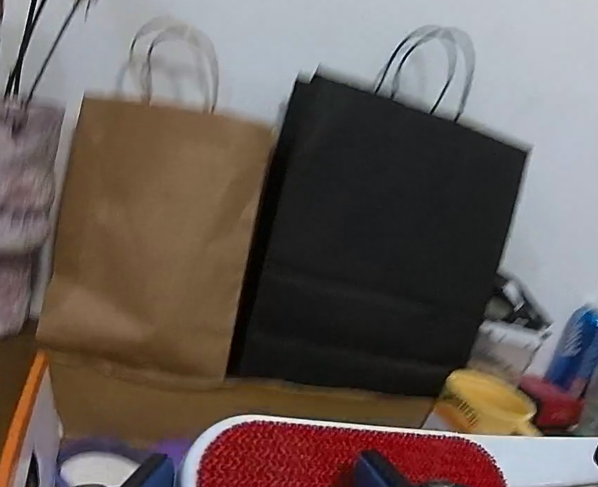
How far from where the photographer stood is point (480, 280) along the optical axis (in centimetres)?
54.6

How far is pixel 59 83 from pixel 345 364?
443 mm

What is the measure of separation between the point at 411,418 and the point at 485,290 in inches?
7.70

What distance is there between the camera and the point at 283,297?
511 millimetres

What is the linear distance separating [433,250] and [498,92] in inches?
10.26

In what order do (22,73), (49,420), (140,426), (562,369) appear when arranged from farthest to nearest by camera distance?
1. (562,369)
2. (22,73)
3. (140,426)
4. (49,420)

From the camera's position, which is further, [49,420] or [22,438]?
[49,420]

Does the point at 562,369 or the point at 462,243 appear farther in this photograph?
the point at 562,369

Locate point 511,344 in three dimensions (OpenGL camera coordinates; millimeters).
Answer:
(256, -112, -579)

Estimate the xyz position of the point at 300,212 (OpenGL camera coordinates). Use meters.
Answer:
(0.001, 0.030, -0.501)

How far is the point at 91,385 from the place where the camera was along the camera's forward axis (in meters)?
0.336

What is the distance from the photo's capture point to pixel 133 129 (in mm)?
512

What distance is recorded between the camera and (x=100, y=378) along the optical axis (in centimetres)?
33.7

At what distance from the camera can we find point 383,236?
51.9 cm

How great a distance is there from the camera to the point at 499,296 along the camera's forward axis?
1.904 feet

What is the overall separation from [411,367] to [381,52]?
36.6cm

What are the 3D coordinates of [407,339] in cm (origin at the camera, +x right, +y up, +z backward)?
(11.7, -9.9, -54.2)

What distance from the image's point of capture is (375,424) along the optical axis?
410 mm

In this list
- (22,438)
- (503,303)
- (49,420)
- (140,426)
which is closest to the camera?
(22,438)

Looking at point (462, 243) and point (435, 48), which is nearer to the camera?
point (462, 243)

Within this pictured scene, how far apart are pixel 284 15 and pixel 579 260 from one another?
536 millimetres

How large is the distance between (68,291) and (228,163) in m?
0.216

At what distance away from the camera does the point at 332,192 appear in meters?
0.503
